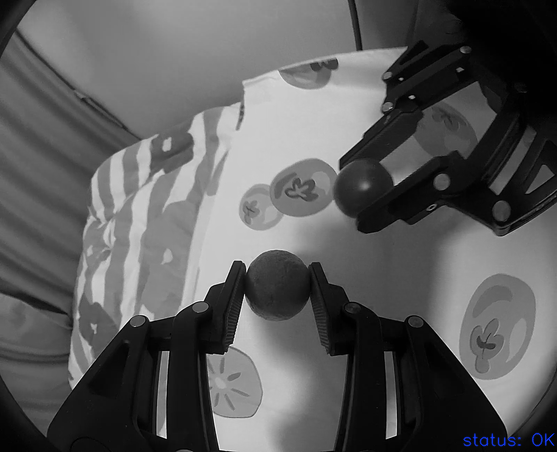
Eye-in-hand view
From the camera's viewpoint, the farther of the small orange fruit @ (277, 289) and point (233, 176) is point (233, 176).
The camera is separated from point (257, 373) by 13.8 centimetres.
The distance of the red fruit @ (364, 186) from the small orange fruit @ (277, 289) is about 6.6 centimetres.
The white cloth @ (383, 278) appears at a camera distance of 13.6 centimetres.
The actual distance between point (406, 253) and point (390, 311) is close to 4.4 centimetres.
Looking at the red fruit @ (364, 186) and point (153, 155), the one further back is point (153, 155).
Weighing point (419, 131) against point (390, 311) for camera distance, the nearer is point (390, 311).
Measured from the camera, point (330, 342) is 6.7 centimetres away.
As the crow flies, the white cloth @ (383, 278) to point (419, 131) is 14.6 centimetres.
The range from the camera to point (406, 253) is 13.6 centimetres.
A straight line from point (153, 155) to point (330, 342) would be 77.5 centimetres long.
